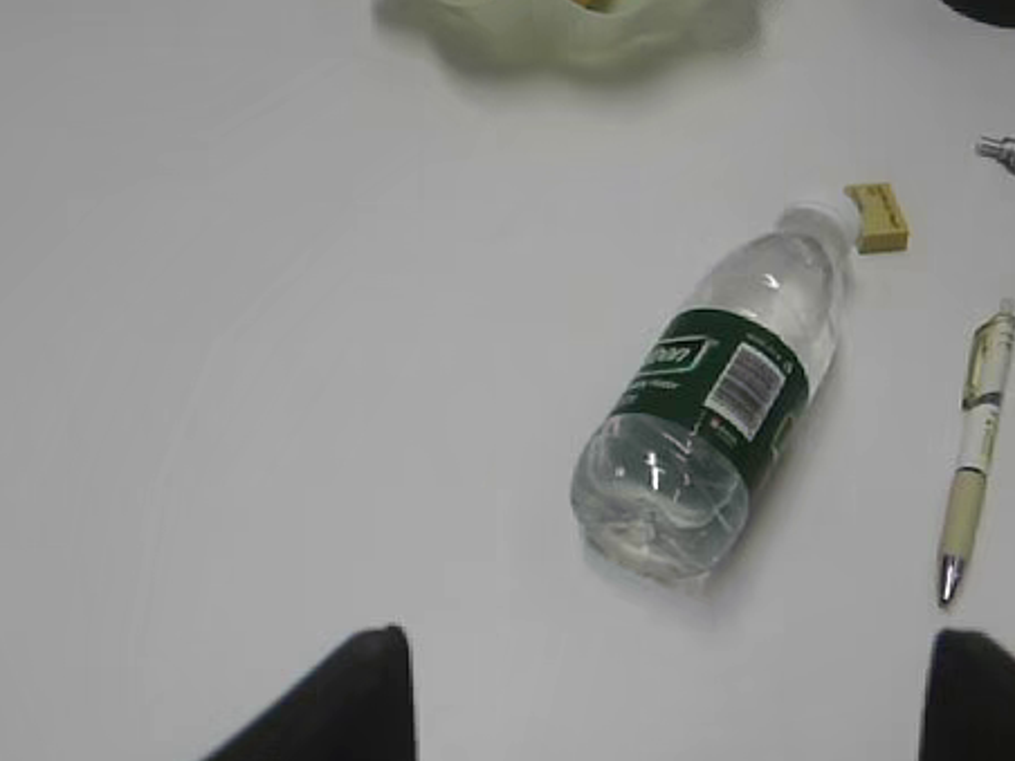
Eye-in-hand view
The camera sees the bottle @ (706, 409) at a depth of 356 millimeters.
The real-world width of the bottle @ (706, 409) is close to 56 millimeters.
